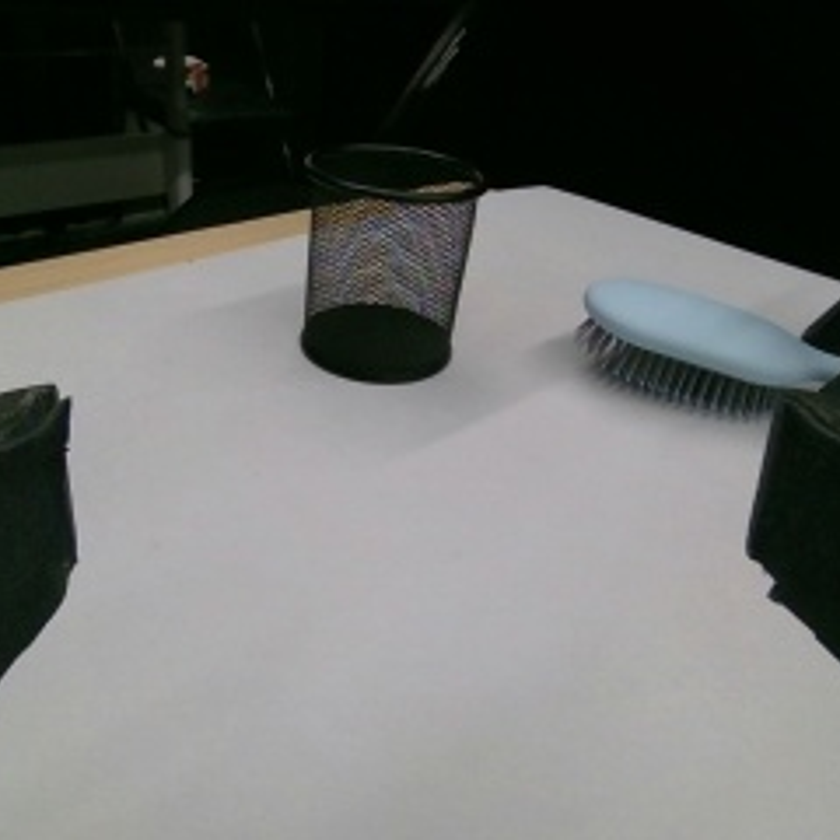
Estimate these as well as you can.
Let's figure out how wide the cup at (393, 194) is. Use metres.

0.08 m

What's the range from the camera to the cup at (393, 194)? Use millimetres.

332 mm

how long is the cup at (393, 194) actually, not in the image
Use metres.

0.13 m

